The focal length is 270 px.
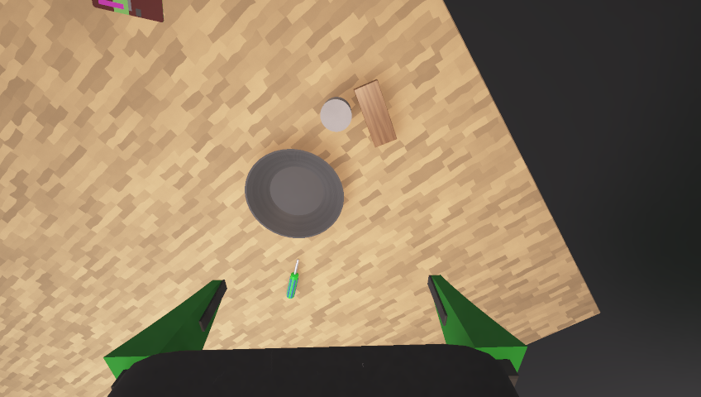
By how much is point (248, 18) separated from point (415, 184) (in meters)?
0.337

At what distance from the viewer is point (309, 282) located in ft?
1.805

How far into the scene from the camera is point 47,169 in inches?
17.41

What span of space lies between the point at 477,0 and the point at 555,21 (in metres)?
0.273

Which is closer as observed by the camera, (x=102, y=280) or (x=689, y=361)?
(x=102, y=280)

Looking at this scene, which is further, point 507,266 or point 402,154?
point 507,266

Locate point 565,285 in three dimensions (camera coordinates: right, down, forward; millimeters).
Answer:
(440, 178, 561)

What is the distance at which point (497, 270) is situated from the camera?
0.541 metres

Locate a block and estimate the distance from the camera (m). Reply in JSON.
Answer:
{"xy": [375, 112], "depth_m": 0.392}

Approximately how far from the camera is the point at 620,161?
1.109 meters

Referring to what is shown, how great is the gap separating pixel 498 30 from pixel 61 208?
4.010 feet

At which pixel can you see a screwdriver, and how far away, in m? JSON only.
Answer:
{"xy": [293, 282], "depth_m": 0.529}

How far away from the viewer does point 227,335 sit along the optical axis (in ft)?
2.017

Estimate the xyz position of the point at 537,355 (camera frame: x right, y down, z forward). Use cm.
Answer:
(111.3, 93.1, 163.0)

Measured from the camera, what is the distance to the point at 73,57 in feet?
1.224

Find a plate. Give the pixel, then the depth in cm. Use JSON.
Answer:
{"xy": [294, 193], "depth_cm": 46.1}

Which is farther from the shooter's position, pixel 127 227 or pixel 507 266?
pixel 507 266

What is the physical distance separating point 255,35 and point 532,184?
484 millimetres

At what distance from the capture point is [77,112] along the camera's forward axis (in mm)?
405

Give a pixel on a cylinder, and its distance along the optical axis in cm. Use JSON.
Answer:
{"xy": [336, 114], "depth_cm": 37.8}

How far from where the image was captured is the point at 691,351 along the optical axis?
1.630m
